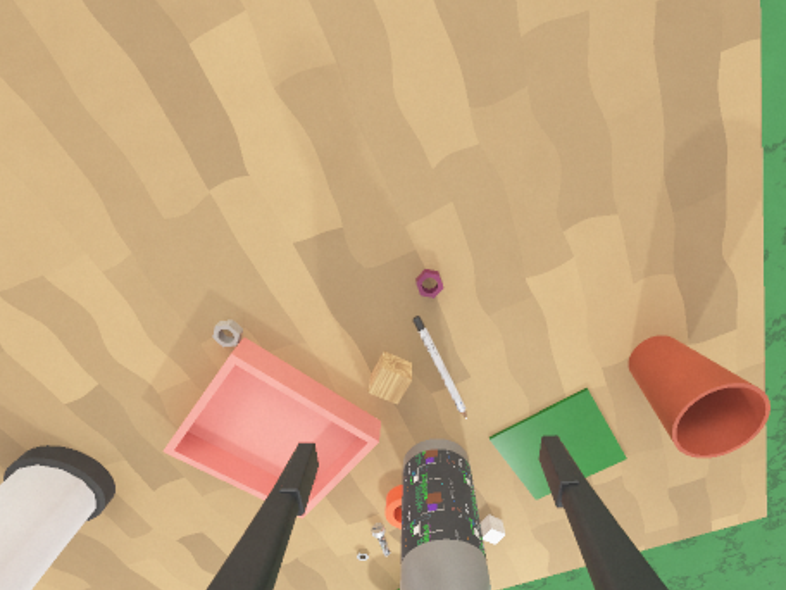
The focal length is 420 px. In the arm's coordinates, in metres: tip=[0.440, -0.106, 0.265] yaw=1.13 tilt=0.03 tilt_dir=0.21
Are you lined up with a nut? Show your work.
Nut: at (430, 290)
Spot straight below the gripper: (418, 271)
Gap right in the picture: about 0.008 m
Gap up in the picture: about -0.015 m
Picture right, in the arm's axes = (cos(yaw), sin(yaw)) = (cos(1.13), sin(1.13)) = (0.427, 0.904)
Picture up, in the arm's axes = (-sin(yaw), cos(yaw)) = (-0.904, 0.427)
Move = gap right * picture right + gap up * picture up = 0.008 * (0.427, 0.904) + (-0.015) * (-0.904, 0.427) = (0.017, 0.001) m
Goal = tip + move = (0.440, -0.106) + (0.017, 0.001) = (0.457, -0.105) m
Distance to move = sqrt(0.017^2 + 0.001^2) = 0.017 m
Lined up (within 0.02 m)? 0.017 < 0.02, so yes
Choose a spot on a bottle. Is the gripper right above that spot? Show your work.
Bottle: at (443, 558)
Spot straight below the gripper: (418, 271)
Gap right in the picture: about 0.009 m
Gap up in the picture: about -0.172 m
Picture right, in the arm's axes = (cos(yaw), sin(yaw)) = (cos(1.13), sin(1.13)) = (0.427, 0.904)
Picture up, in the arm's axes = (-sin(yaw), cos(yaw)) = (-0.904, 0.427)
Move = gap right * picture right + gap up * picture up = 0.009 * (0.427, 0.904) + (-0.172) * (-0.904, 0.427) = (0.159, -0.065) m
Goal = tip + move = (0.440, -0.106) + (0.159, -0.065) = (0.599, -0.171) m
Distance to move = sqrt(0.159^2 + (-0.065)^2) = 0.172 m
Lined up (within 0.02 m)? 0.172 >= 0.02, so no
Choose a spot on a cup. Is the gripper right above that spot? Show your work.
Cup: at (688, 380)
Spot straight below the gripper: (418, 271)
Gap right in the picture: about 0.190 m
Gap up in the picture: about -0.064 m
Picture right, in the arm's axes = (cos(yaw), sin(yaw)) = (cos(1.13), sin(1.13)) = (0.427, 0.904)
Picture up, in the arm's axes = (-sin(yaw), cos(yaw)) = (-0.904, 0.427)
Move = gap right * picture right + gap up * picture up = 0.190 * (0.427, 0.904) + (-0.064) * (-0.904, 0.427) = (0.139, 0.144) m
Goal = tip + move = (0.440, -0.106) + (0.139, 0.144) = (0.579, 0.038) m
Distance to move = sqrt(0.139^2 + 0.144^2) = 0.200 m
Lined up (within 0.02 m)? 0.200 >= 0.02, so no
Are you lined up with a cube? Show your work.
Cube: at (390, 378)
Spot straight below the gripper: (418, 271)
Gap right in the picture: about -0.027 m
Gap up in the picture: about -0.081 m
Picture right, in the arm's axes = (cos(yaw), sin(yaw)) = (cos(1.13), sin(1.13)) = (0.427, 0.904)
Picture up, in the arm's axes = (-sin(yaw), cos(yaw)) = (-0.904, 0.427)
Move = gap right * picture right + gap up * picture up = -0.027 * (0.427, 0.904) + (-0.081) * (-0.904, 0.427) = (0.062, -0.059) m
Goal = tip + move = (0.440, -0.106) + (0.062, -0.059) = (0.502, -0.165) m
Distance to move = sqrt(0.062^2 + (-0.059)^2) = 0.086 m
Lined up (within 0.02 m)? 0.086 >= 0.02, so no
